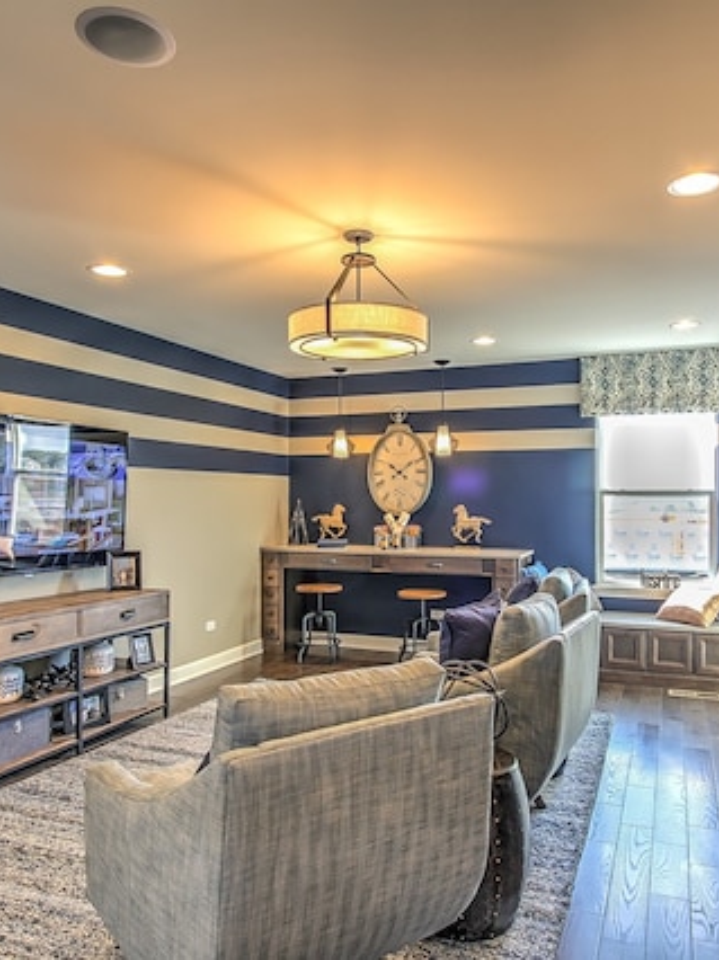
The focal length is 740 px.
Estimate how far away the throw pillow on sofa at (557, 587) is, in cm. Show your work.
Endpoints: (576, 570), (557, 603)
Actual size ~ 22.5 cm
Apparent size = sqrt((576 - 557)**2 + (603 - 570)**2) = 38 px
Distance from the camera = focal length * actual size / apparent size = 740 * 22.5 / 38 = 438.2 cm
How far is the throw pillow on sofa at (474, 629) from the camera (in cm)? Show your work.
Endpoints: (485, 597), (485, 662)
Actual size ~ 28.7 cm
Apparent size = 662 - 597 = 65 px
Distance from the camera = focal length * actual size / apparent size = 740 * 28.7 / 65 = 326.7 cm
